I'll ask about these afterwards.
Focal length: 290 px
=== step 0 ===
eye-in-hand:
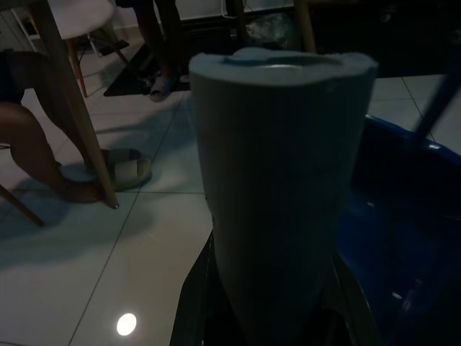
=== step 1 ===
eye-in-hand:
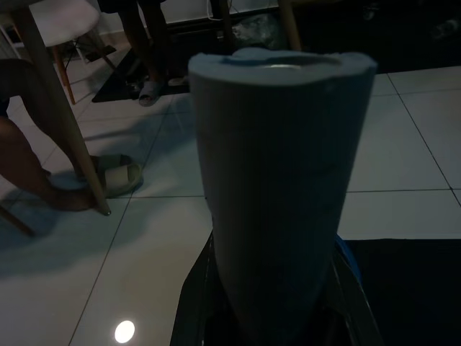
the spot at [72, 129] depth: 0.896 m
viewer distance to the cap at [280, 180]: 0.063 m
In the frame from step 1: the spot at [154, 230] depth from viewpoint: 0.967 m
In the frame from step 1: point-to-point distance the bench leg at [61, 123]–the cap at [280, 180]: 0.980 m
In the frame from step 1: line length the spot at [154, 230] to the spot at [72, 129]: 0.403 m
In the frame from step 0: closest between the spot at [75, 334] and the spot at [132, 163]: the spot at [75, 334]
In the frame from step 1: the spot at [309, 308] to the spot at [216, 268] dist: 0.023 m
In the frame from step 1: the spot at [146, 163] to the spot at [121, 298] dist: 0.548 m
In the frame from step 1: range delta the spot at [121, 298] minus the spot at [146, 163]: -0.382 m
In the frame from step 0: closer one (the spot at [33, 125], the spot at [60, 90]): the spot at [33, 125]
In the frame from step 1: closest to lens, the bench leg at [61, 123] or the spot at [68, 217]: the bench leg at [61, 123]
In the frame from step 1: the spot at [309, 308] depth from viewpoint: 0.067 m
